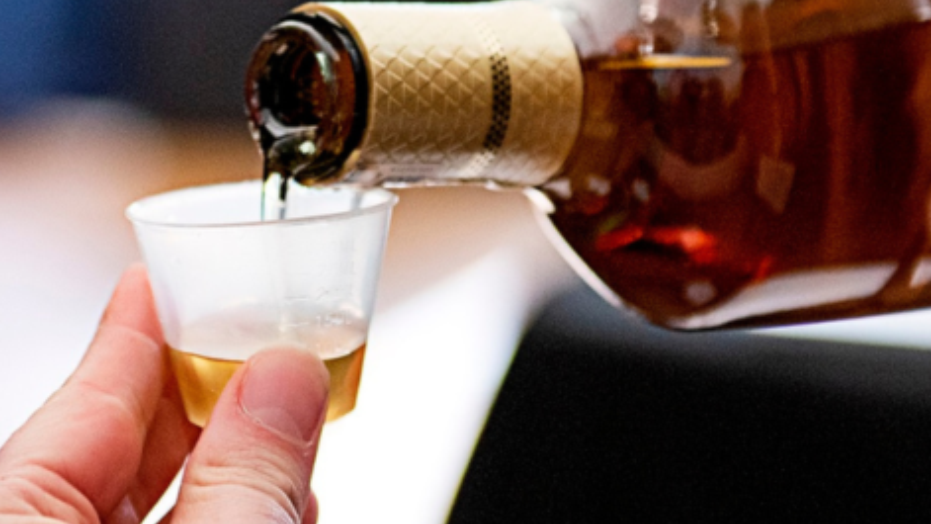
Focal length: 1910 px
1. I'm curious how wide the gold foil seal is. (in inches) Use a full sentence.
To grasp the gold foil seal, the gripper must open about 1.1 inches.
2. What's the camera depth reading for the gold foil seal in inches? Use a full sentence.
In camera coordinates, the gold foil seal has a depth of 11.5 inches.
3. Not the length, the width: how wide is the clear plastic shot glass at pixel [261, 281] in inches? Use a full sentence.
The span of the clear plastic shot glass at pixel [261, 281] from edge to edge is 1.6 inches.
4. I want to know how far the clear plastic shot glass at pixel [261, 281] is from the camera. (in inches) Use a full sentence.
The image puts the clear plastic shot glass at pixel [261, 281] at a depth of 11.9 inches.
